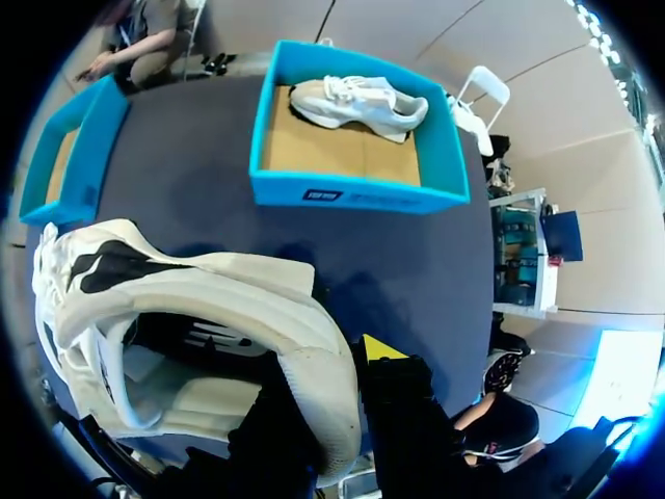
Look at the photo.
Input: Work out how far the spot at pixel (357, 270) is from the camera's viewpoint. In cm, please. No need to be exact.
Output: 43
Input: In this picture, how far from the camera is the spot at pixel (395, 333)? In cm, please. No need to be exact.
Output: 45
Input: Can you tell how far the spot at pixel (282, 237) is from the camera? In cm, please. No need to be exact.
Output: 38
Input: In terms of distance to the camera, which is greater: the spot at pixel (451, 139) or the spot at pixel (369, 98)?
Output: spot at pixel (451, 139)
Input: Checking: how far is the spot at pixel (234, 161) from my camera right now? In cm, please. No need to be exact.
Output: 34
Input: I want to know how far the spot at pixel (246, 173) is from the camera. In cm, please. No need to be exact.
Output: 35
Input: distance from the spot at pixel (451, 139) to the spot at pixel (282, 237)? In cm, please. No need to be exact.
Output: 39
